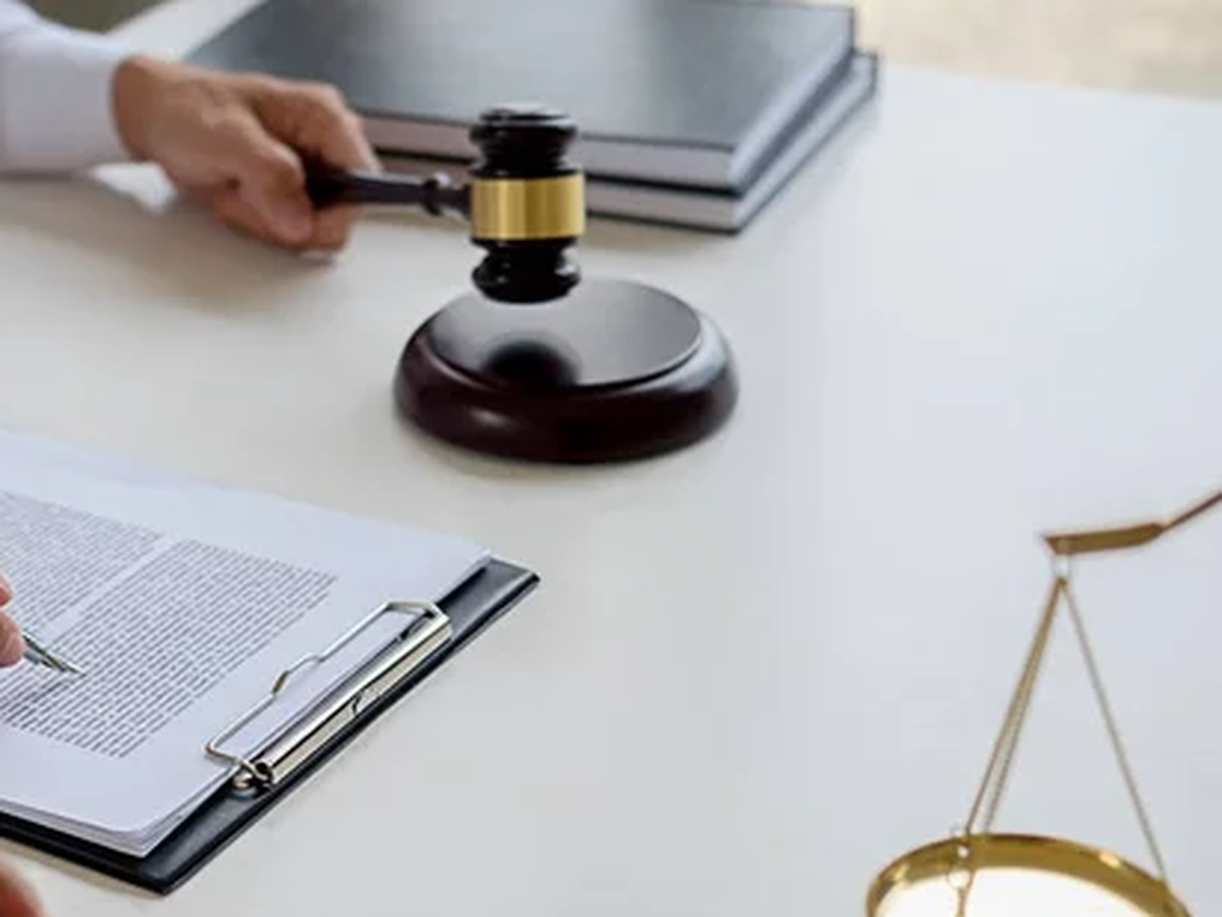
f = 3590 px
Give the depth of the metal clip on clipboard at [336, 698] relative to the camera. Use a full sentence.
The camera is separated from the metal clip on clipboard at [336, 698] by 1.20m.
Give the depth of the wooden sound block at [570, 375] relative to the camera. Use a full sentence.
The camera is separated from the wooden sound block at [570, 375] by 1.38m.
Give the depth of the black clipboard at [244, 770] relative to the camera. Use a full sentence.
The camera is separated from the black clipboard at [244, 770] by 1.17m.
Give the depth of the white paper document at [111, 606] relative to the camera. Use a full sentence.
The camera is separated from the white paper document at [111, 606] by 1.27m.
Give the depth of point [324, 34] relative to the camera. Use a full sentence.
The camera is separated from point [324, 34] by 1.73m.
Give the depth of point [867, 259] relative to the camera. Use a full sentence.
The camera is separated from point [867, 259] by 1.53m.
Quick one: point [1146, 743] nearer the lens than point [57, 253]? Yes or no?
yes
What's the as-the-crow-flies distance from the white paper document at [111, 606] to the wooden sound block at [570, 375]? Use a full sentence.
Going straight from the white paper document at [111, 606] to the wooden sound block at [570, 375] covers 0.22m.
